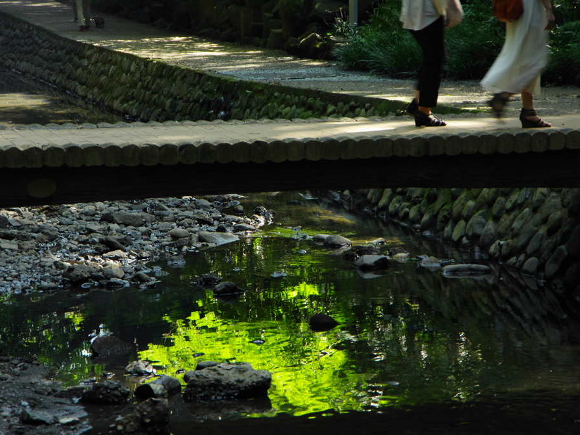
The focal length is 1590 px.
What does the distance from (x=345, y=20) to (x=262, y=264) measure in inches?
781

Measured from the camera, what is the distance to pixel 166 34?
154 feet

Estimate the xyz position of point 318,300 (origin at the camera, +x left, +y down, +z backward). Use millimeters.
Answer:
(-235, 674, -13008)

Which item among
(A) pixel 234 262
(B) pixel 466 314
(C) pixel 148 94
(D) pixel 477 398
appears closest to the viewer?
(D) pixel 477 398

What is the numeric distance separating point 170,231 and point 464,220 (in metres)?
3.13

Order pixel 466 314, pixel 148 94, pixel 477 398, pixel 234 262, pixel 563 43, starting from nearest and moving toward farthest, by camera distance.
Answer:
pixel 477 398
pixel 466 314
pixel 234 262
pixel 563 43
pixel 148 94

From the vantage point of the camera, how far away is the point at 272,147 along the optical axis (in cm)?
948

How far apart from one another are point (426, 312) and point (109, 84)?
25.6m

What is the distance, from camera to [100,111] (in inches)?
1421

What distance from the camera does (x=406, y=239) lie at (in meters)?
16.7

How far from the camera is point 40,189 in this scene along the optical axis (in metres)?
9.27

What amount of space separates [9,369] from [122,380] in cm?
76

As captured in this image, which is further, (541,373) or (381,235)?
(381,235)

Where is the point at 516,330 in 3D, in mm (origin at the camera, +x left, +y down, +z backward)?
(-1663, 834, -11727)

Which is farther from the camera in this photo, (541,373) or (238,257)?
(238,257)

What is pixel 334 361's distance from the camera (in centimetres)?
1050

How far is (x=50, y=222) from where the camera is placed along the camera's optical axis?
55.2ft

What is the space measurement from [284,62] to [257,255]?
56.5 feet

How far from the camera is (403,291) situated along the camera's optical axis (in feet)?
44.1

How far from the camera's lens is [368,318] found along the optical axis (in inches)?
480

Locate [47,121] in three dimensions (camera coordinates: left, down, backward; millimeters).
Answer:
(4816, -1906, -31624)

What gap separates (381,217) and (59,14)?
1512 inches

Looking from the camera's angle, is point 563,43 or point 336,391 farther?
point 563,43
